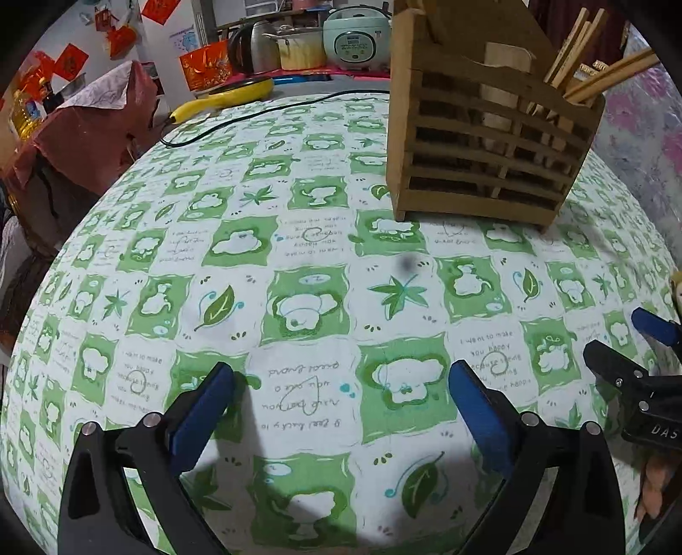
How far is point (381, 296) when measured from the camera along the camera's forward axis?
13.5 cm

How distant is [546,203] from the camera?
0.497 feet

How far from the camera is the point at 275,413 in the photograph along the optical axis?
0.329 feet

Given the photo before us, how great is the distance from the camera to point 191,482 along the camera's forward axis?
78 mm

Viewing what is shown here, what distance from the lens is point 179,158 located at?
25.3cm

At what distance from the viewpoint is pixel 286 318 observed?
127mm

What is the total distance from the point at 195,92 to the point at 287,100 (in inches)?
64.88

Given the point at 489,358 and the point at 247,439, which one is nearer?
the point at 247,439

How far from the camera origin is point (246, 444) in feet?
0.301

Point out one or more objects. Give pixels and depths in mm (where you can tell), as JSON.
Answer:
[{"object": "slatted wooden utensil holder", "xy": [489, 141], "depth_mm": 121}, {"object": "black cable", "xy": [251, 116]}, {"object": "flat wooden utensil", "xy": [508, 55]}, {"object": "yellow pan", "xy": [225, 98], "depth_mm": 387}, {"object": "green-and-white tablecloth", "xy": [298, 265], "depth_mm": 147}]

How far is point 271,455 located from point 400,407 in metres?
0.058

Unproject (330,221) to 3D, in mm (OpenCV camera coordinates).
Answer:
(-7, -45, 168)

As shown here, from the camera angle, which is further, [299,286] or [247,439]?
[299,286]

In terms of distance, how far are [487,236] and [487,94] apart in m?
0.099

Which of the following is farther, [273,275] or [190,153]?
[190,153]

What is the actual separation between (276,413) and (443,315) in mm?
94

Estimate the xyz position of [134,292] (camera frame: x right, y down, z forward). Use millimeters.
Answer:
(-139, 1, 136)

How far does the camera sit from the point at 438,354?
0.381ft
